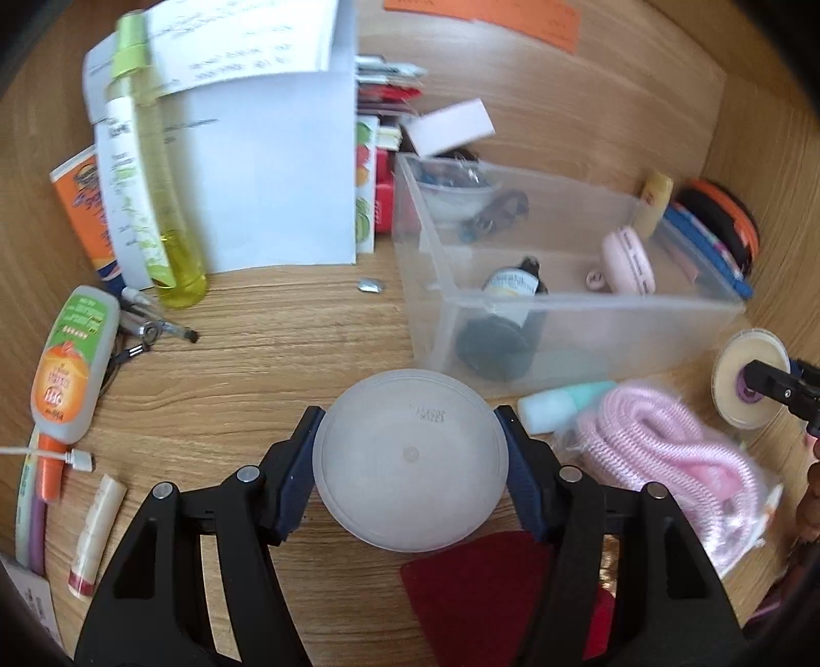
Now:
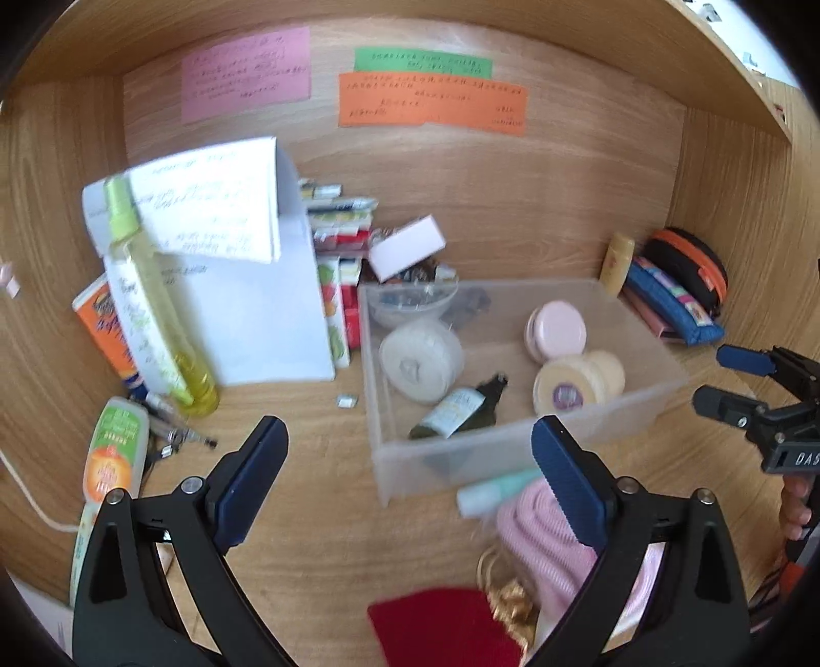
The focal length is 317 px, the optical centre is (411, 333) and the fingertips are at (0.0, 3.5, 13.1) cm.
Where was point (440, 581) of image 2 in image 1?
[498, 524]
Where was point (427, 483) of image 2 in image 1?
[484, 383]
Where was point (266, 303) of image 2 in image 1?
[285, 158]
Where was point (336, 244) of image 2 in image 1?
[380, 98]
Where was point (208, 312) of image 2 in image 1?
[211, 175]
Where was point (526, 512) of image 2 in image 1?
[616, 423]
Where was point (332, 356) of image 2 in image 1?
[355, 237]
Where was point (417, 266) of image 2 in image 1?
[460, 151]
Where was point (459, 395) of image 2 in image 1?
[510, 276]
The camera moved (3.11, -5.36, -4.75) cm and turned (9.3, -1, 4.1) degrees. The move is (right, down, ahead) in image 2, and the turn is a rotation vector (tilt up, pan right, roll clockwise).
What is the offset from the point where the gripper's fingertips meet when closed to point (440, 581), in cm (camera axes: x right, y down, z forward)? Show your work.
Match in image 1: (498, 524)
Lens distortion: too large to triangulate
Estimated depth: about 15.0 cm
Right of the camera: about 1.7 cm
Down from the camera: about 15.3 cm
From the fingertips = (right, down, depth) - fingertips = (1.7, 15.3, 15.0) - (0.0, 3.5, 13.1) = (1.7, 11.8, 1.9) cm
Would the fingertips close on that exact spot? no
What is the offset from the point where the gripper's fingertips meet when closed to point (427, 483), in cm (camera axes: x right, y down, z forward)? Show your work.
Match in image 1: (484, 383)
Lens distortion: small
Corrected for the turn = (484, 383) rotated by (-9.3, 1, -4.1) degrees = (498, 432)
Parallax in x = 498 - 427 = 71 px
Pixels from centre = 498 - 411 = 87 px
Depth = (focal length * move right - pixels from centre * move ahead) / parallax = (317 * 3.11 - 87 * (-4.75)) / 71 = (985.87 - (-413.25)) / 71 = 1399.12 / 71 = 19.7 cm
Right of the camera: about 1.0 cm
Down from the camera: about 10.1 cm
From the fingertips = (right, down, depth) - fingertips = (1.0, 10.1, 19.7) - (0.0, 3.5, 13.1) = (1.0, 6.6, 6.6) cm
Would the fingertips close on that exact spot? no
